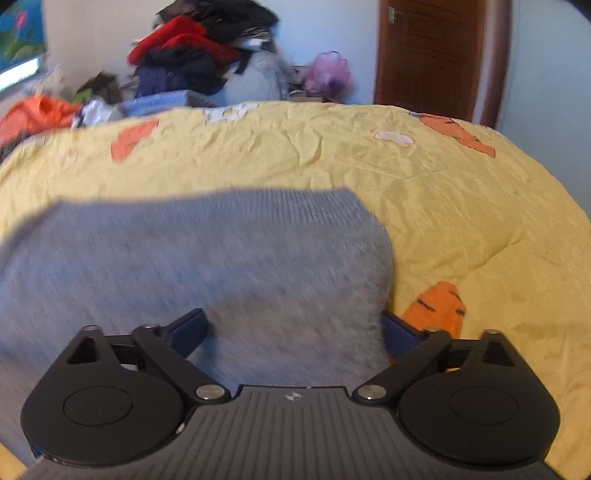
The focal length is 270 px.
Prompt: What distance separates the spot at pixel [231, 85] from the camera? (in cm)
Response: 141.2 centimeters.

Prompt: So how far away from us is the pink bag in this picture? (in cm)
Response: 154.9 centimeters.

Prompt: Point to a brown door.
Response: [428, 54]

